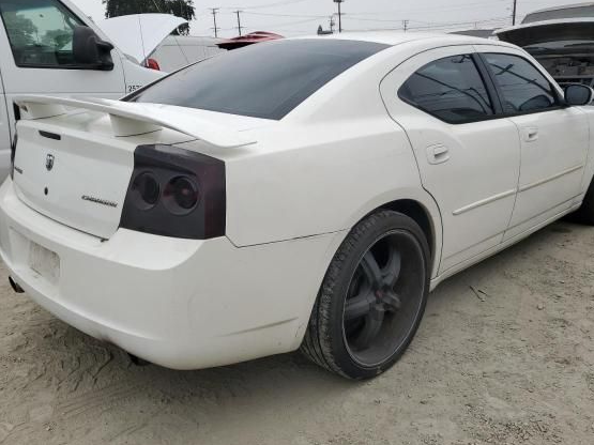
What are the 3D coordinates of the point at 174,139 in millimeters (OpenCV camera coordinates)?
(-410, -279, 1841)

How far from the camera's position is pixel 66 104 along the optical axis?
209cm

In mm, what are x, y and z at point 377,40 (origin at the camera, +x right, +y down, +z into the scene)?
(397, -902, 2681)

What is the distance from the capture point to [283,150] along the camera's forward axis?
191cm

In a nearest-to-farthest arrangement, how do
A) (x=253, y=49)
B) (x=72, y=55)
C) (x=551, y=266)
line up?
(x=253, y=49) → (x=551, y=266) → (x=72, y=55)

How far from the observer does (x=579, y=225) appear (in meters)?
4.46

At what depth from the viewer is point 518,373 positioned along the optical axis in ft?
7.90

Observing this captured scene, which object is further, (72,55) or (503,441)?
(72,55)

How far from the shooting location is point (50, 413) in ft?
7.12

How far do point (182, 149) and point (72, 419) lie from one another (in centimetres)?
117

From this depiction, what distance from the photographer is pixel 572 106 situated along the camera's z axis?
3771mm

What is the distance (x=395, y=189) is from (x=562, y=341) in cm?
124

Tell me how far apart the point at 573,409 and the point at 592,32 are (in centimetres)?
630

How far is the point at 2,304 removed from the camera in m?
3.12

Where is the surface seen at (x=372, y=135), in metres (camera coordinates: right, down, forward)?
(0.31, -0.35, 2.21)

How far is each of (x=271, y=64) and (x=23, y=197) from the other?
4.17 ft

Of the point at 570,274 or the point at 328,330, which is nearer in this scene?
the point at 328,330

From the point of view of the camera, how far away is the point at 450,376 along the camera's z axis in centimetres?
240

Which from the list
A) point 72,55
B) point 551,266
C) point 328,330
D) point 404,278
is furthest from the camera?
point 72,55

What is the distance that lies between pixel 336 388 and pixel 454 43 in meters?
1.88

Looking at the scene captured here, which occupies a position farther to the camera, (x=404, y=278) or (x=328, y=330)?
(x=404, y=278)

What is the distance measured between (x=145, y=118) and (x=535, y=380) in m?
1.93

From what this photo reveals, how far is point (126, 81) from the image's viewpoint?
4.87 m
